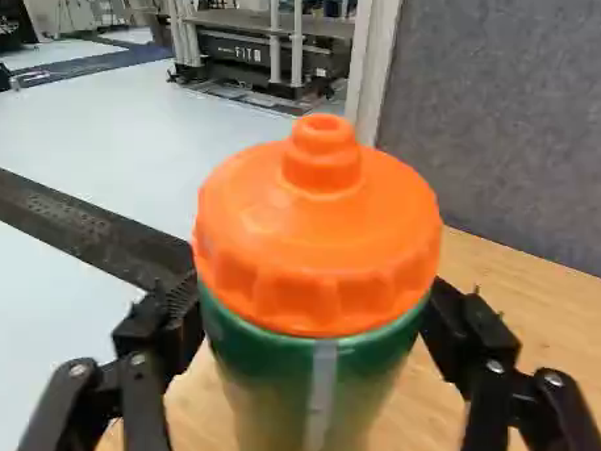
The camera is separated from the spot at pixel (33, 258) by 131 cm.
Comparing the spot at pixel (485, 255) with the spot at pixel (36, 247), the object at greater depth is the spot at pixel (36, 247).
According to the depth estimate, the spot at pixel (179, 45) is 263 cm from the camera.
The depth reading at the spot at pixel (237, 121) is 246 cm.
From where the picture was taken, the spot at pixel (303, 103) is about 266 cm away.
